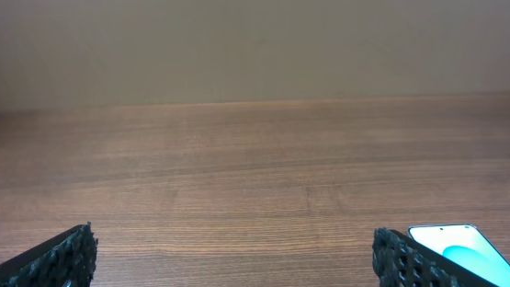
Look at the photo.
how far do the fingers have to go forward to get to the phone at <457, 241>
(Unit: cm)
approximately 14.4 cm
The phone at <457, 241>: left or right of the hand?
right
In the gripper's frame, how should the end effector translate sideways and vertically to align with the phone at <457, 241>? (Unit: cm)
right by 21.3 cm and down by 14.6 cm
